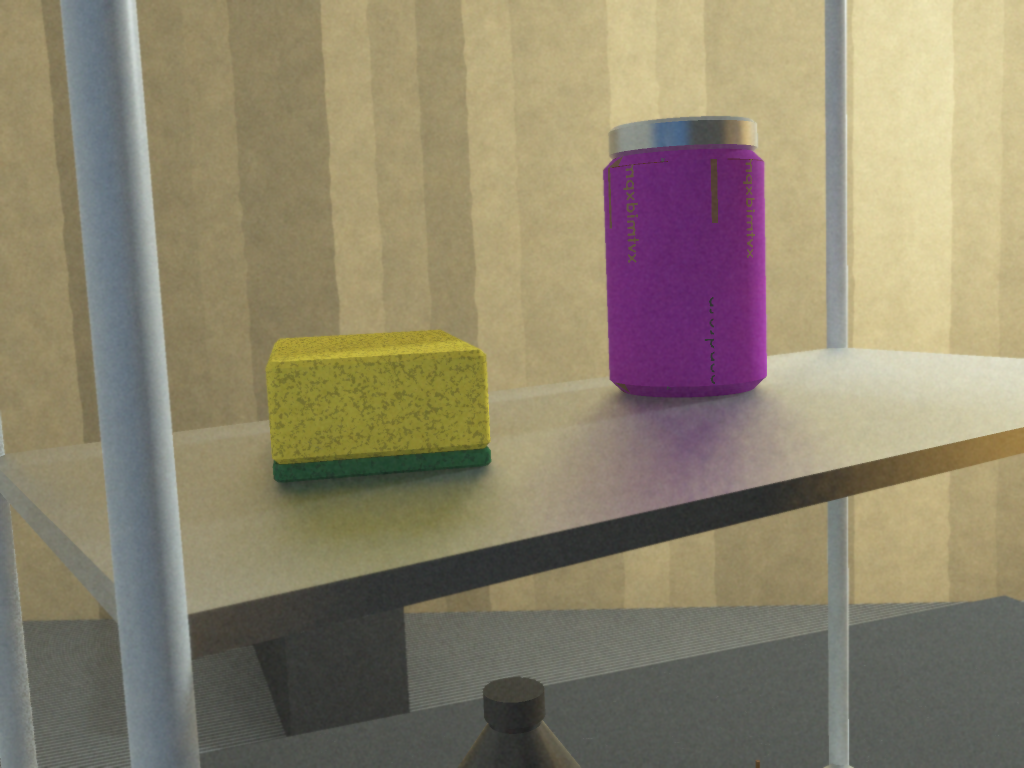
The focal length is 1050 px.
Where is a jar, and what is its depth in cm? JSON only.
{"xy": [685, 257], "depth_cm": 48.7}
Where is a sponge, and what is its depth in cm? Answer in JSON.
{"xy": [376, 405], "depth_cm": 34.9}
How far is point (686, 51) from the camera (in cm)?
306.3
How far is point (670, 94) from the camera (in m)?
3.08
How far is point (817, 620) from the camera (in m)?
3.11
